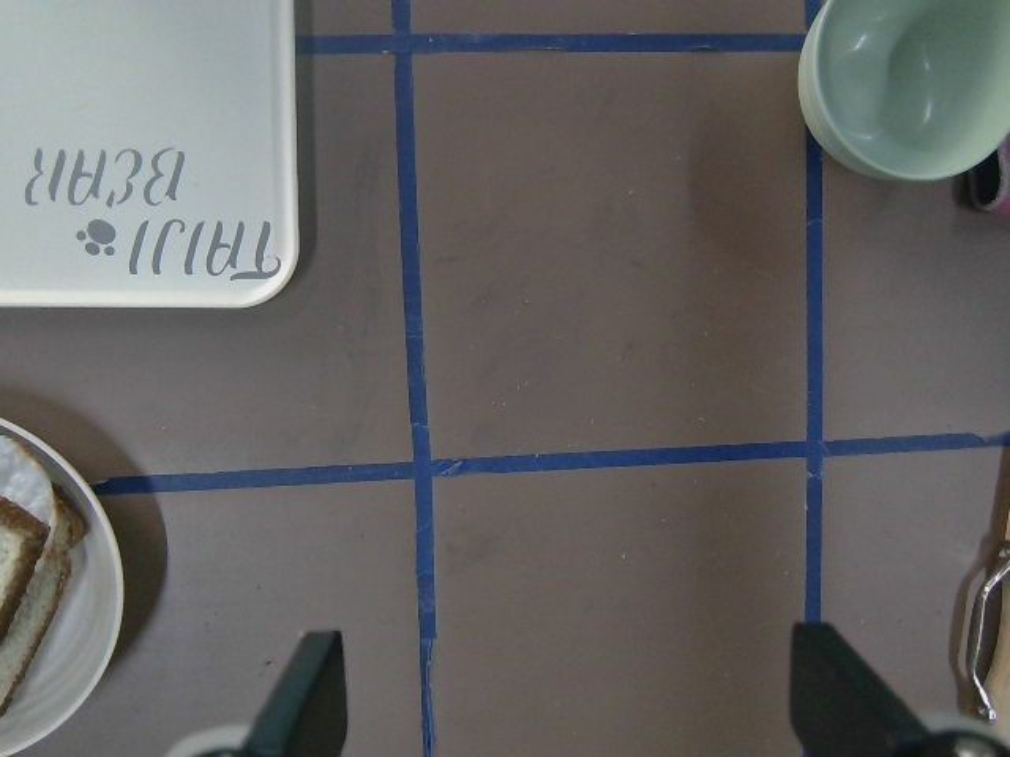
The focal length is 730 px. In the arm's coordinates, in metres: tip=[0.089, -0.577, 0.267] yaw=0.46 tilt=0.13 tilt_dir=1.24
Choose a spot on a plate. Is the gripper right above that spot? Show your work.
Plate: pixel (74, 653)
Spot straight below the gripper: (488, 468)
Error right in the picture ≈ -0.236 m
Error up in the picture ≈ -0.097 m
Picture right, in the arm's axes = (cos(yaw), sin(yaw)) = (cos(0.46), sin(0.46)) = (0.896, 0.444)
Picture up, in the arm's axes = (-sin(yaw), cos(yaw)) = (-0.444, 0.896)
Move = error right * picture right + error up * picture up = -0.236 * (0.896, 0.444) + (-0.097) * (-0.444, 0.896) = (-0.168, -0.192) m
Target = tip + move = (0.089, -0.577) + (-0.168, -0.192) = (-0.079, -0.769) m
Distance to move = sqrt((-0.168)^2 + (-0.192)^2) = 0.255 m
Lined up (within 0.02 m)? 0.255 >= 0.02, so no
